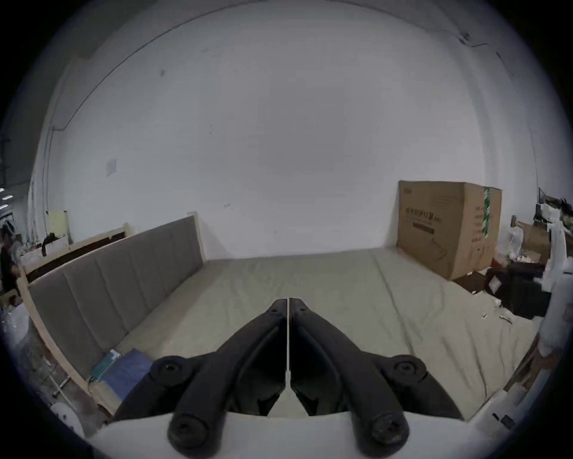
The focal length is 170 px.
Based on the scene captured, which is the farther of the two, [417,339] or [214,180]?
[214,180]

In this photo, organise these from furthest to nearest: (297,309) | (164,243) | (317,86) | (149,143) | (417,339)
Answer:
(149,143)
(317,86)
(164,243)
(417,339)
(297,309)

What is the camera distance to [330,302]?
2.068ft

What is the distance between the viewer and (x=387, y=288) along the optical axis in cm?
65.4

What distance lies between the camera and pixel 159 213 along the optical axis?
1.16 metres

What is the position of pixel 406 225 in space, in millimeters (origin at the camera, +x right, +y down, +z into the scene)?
(853, -35, 1013)

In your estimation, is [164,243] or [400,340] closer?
[400,340]

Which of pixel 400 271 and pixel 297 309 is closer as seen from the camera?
pixel 297 309

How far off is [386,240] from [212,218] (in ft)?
4.27

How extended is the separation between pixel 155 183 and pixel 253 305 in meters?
1.26

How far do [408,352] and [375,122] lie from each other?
1315mm

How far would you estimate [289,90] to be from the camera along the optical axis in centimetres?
92.1

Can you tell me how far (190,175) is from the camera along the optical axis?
1.08m

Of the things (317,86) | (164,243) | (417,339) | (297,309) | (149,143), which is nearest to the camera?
(297,309)

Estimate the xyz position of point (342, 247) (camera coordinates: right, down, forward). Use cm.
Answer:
(40.2, 12.1, 117.1)

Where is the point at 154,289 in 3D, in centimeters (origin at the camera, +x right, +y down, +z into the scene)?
(-64.1, 28.5, 63.0)

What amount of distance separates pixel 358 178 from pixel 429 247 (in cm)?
64.3

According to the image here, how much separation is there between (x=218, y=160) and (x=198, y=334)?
3.426 feet

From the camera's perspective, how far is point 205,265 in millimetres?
1098

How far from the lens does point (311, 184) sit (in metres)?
1.08

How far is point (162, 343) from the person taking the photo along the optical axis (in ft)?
1.32

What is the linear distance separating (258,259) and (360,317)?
30.99 inches

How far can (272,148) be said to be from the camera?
1032 millimetres
